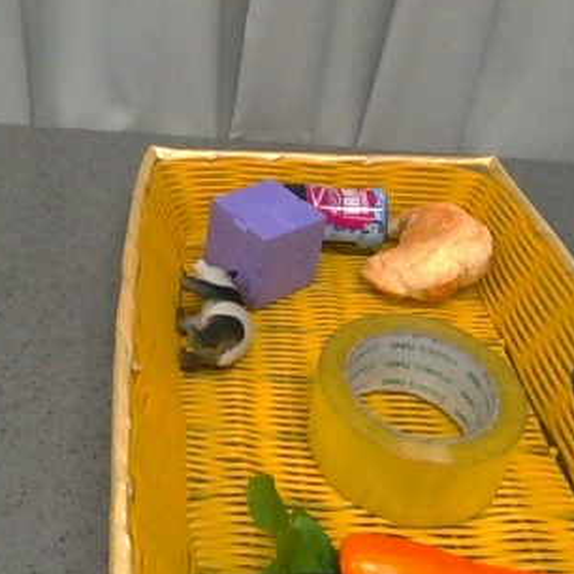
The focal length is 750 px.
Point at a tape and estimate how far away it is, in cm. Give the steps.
Location: (418, 480)
Edges: (317, 378), (506, 460)
Size in pixels = √((506 − 317)² + (460 − 378)²) = 206 px
Physical size ≈ 10.0 cm
Distance = focal length × physical size / size in pixels = 750 × 10.0 / 206 = 36.4 cm
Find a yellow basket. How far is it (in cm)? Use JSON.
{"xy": [196, 433], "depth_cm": 43.0}
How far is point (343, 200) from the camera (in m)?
0.572
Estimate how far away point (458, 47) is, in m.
0.688
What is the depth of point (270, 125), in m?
0.740
